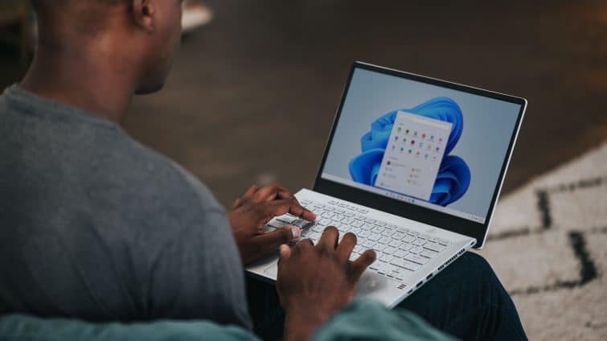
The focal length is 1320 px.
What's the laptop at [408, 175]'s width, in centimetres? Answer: roughly 30.5 centimetres
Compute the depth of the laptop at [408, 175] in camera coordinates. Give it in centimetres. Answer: The laptop at [408, 175] sits about 209.8 centimetres away.
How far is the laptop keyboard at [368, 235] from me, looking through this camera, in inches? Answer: Roughly 79.5 inches from the viewpoint.
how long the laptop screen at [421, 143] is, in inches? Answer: Around 10.8 inches, longest side.
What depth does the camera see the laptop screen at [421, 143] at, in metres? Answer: I'd estimate 2.099 metres.
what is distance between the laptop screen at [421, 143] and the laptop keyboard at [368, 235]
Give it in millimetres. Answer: That's roughly 185 millimetres.
